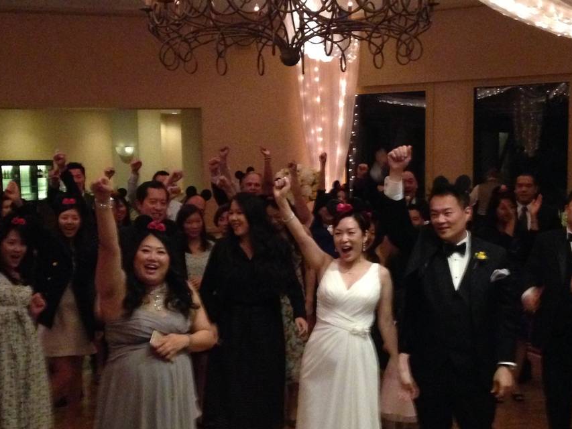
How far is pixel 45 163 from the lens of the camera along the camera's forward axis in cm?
1250

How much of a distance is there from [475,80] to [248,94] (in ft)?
9.74

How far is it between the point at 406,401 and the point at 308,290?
1.57 meters

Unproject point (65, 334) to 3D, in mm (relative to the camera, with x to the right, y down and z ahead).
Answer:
(-1323, 718, 4821)

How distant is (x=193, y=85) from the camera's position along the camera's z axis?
10.6 meters

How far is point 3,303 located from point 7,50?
638 centimetres

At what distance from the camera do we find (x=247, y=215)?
4585 millimetres

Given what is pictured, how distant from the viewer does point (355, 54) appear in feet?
34.8

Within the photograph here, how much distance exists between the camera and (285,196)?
4.07 meters

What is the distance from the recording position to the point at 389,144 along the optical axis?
10972 mm

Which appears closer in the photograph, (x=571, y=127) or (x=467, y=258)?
(x=467, y=258)

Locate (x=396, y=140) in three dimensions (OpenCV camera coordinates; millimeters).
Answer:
(1501, -1005, 10917)

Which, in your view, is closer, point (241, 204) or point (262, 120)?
point (241, 204)

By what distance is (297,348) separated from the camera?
16.6 feet

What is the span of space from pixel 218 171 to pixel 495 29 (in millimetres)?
4780

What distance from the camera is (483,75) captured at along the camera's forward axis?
9935 millimetres

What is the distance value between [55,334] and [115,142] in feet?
31.7

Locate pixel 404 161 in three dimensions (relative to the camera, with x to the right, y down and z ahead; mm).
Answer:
(558, -252, 3802)

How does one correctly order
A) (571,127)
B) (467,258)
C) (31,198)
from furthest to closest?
(31,198) > (571,127) > (467,258)

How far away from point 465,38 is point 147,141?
5970 millimetres

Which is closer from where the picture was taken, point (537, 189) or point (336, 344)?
point (336, 344)

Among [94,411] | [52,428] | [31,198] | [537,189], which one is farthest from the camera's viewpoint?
[31,198]

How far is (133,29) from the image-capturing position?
10238mm
